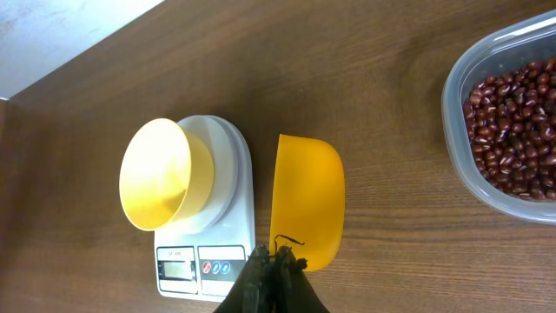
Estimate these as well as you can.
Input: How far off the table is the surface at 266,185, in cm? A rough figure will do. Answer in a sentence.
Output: It's 0 cm up.
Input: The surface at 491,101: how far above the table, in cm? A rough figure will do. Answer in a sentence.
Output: Its height is 4 cm.
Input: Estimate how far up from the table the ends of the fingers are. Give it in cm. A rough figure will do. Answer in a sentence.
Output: I'd estimate 19 cm.
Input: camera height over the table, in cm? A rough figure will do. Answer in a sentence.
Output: It's 27 cm up.
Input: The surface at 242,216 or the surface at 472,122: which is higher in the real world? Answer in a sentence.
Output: The surface at 472,122 is higher.
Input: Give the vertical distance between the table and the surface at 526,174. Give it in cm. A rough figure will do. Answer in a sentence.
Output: Its height is 4 cm.
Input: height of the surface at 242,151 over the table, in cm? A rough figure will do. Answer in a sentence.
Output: It's 2 cm up.
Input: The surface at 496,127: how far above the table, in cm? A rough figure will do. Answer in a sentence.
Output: Its height is 4 cm.
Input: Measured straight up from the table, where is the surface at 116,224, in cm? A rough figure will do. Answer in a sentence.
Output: Its height is 0 cm.
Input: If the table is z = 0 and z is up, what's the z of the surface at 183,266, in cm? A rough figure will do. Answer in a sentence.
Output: It's 2 cm up.
